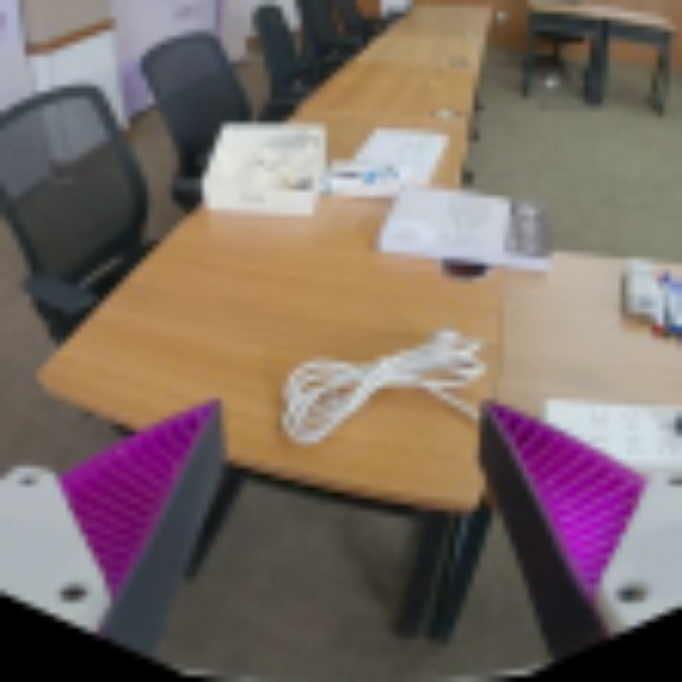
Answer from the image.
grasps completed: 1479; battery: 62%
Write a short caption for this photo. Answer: A gripper with purple pads approaches a bundled white cable on a wooden meeting table.
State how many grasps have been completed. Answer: 1479 grasps have been completed.
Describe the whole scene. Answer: A two-fingered gripper with purple ridged pads faces a wooden table in what looks like a meeting room. On the table are a bundled white cable, an open white box and some papers or booklets. Black mesh-backed chairs line the left side, and another table stands in the background on the right.
The long wooden conference table seen at <285, 310> or the point at <678, 168>, which one's closer? Answer: That's the long wooden conference table seen at <285, 310>.
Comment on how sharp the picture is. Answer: The picture is soft and blurry, so fine details and any printed text can't be made out.
Does the gap between the lens and the point at <236, 144> exceed 500 mm? Reply YES or NO. Answer: YES
Which is the far one, the point at <230, 15> or the point at <236, 623>? Answer: The point at <230, 15>.
Checking: how far is the point at <347, 377> from my camera right now? Answer: Its depth is about 635 mm.
